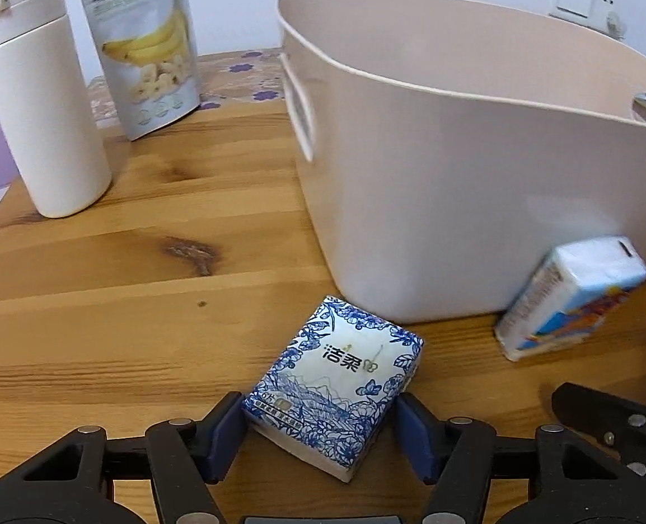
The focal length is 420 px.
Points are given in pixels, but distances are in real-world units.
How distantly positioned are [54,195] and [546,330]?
29.9cm

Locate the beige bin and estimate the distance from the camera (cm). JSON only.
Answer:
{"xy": [490, 187], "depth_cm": 12.2}

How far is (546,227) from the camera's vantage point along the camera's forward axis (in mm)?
138

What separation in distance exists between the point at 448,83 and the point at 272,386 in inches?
10.64

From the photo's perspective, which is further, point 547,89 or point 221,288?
point 547,89

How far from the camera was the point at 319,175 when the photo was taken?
0.172 meters

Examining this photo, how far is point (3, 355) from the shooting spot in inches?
6.88

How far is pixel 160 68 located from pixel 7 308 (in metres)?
0.233

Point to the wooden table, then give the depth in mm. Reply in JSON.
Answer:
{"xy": [98, 327], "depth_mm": 190}

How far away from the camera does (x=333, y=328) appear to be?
159 millimetres

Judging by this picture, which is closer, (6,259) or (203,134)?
(6,259)

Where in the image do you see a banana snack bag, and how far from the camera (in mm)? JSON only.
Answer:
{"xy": [149, 75], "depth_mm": 310}

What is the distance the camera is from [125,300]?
20.3 centimetres

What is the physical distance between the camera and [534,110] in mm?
100

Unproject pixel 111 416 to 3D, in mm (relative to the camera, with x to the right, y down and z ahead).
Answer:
(-93, 66, 157)

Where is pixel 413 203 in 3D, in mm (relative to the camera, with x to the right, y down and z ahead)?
(28, -19, 129)

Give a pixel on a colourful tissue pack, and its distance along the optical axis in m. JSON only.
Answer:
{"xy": [574, 300], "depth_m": 0.136}

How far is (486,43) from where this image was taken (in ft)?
0.913

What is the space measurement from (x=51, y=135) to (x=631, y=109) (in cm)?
43.9

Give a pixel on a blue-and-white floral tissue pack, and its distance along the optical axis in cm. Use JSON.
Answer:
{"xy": [334, 377], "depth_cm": 14.3}

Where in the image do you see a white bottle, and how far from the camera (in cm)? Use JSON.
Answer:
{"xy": [42, 114], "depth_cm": 20.2}

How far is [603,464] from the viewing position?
67mm

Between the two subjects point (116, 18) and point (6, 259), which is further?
point (116, 18)
